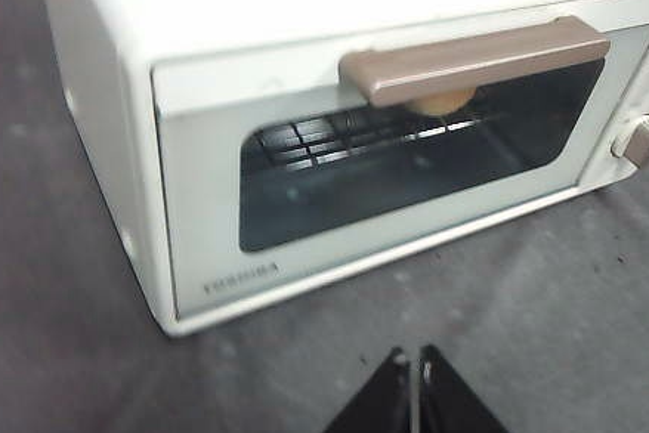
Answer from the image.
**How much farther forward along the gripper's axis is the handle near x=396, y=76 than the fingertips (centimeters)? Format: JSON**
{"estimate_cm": 15.2}

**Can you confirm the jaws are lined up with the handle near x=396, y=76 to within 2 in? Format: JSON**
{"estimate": true}

